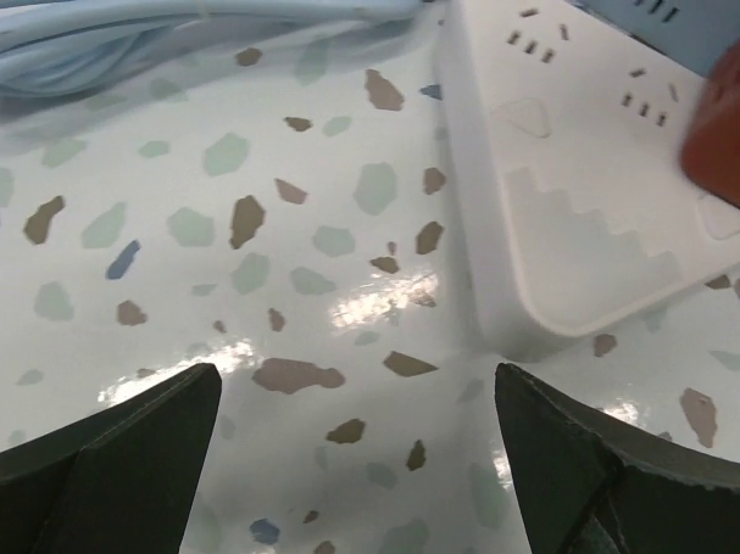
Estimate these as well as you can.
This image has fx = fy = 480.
[INFO] tool tip to the red-brown socket block: 4.8 inches
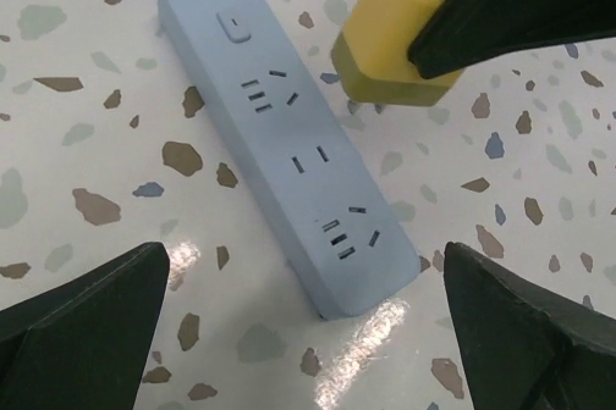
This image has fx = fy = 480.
[INFO] tool tip to the power strip located at (351, 253): 1.8 inches
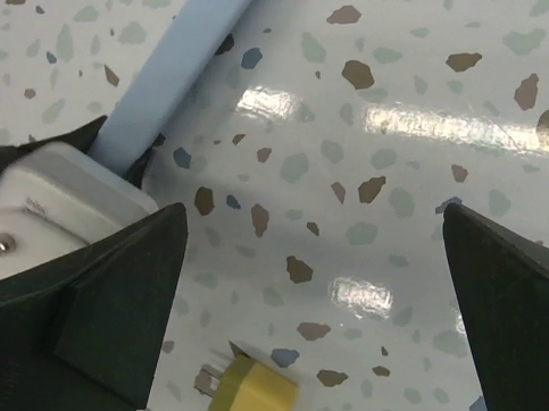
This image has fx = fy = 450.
[INFO] tool tip to the yellow charger block: 6.6 inches
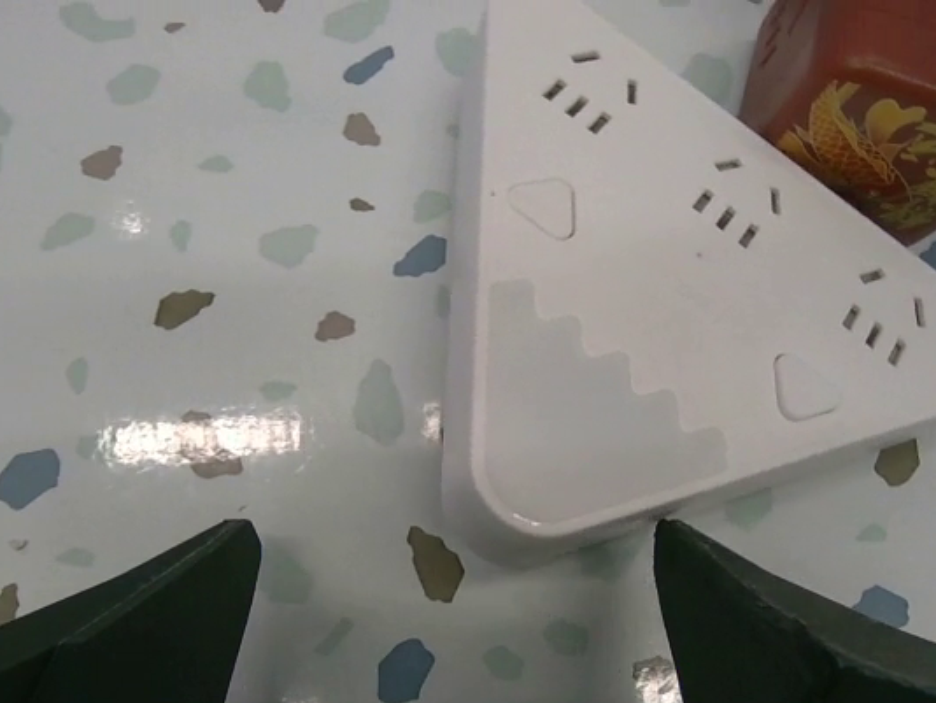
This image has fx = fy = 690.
[INFO] tool tip to the white triangular power strip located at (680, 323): 2.6 inches
